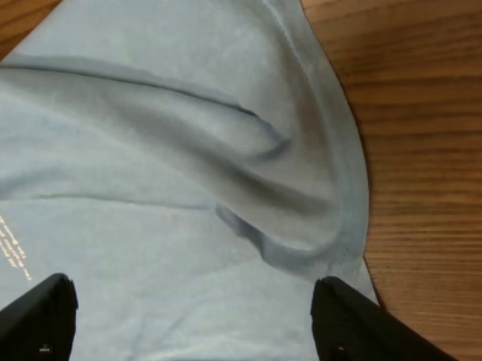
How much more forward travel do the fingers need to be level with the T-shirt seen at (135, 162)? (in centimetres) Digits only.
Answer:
15.9
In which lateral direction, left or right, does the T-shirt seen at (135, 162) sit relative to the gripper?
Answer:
left
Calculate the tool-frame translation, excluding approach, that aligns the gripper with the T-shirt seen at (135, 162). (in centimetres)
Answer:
left 3.8 / down 4.3
